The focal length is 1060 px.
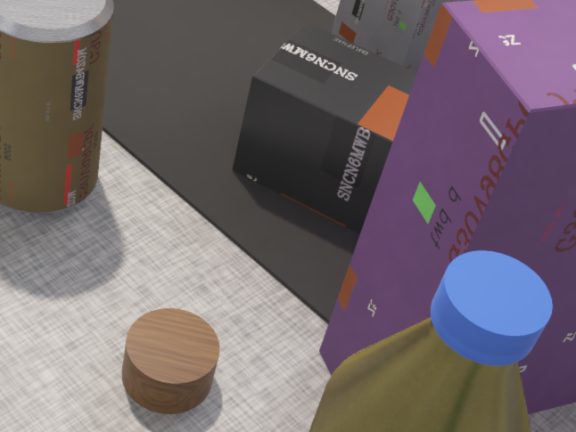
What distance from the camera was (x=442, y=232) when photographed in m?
0.415

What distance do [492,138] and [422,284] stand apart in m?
0.083

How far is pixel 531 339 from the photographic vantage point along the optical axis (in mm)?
281

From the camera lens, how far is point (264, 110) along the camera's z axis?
22.85 inches

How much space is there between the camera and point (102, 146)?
0.617m

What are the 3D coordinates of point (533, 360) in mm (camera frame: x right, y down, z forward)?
(114, 67, 494)

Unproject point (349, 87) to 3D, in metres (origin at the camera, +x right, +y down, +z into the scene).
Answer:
(0.033, -0.070, 0.579)

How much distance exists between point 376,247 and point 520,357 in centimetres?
18.4

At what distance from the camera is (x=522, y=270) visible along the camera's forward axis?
29.3cm

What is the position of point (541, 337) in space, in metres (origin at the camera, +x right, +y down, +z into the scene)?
(0.114, 0.055, 0.480)

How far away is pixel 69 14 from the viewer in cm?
49.6

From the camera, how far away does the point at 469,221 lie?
15.63 inches

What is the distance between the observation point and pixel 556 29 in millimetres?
394

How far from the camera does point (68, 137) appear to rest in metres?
0.533

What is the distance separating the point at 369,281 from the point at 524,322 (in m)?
0.200
